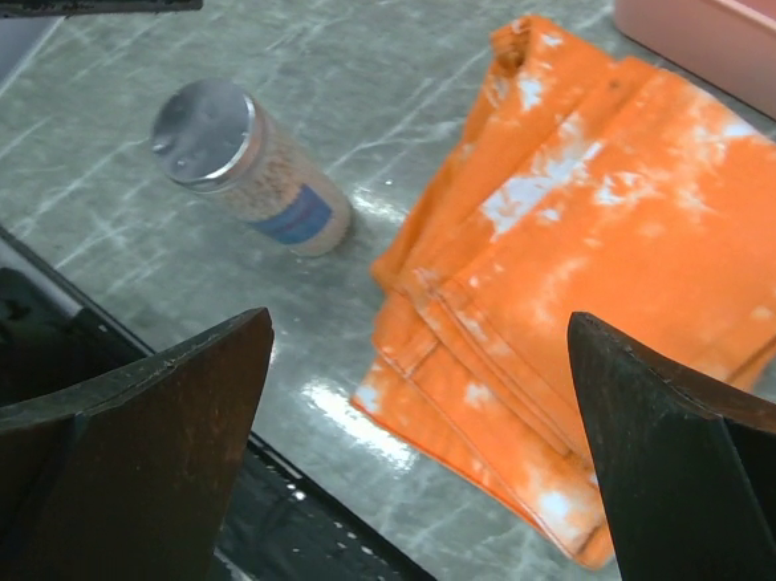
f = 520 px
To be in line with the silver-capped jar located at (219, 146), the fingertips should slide 9.9 centimetres to the left.
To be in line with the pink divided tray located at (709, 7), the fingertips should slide 16.8 centimetres to the right.
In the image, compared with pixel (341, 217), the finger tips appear lower.
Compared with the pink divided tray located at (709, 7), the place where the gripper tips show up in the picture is lower.
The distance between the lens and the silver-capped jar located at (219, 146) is 25.0 centimetres.
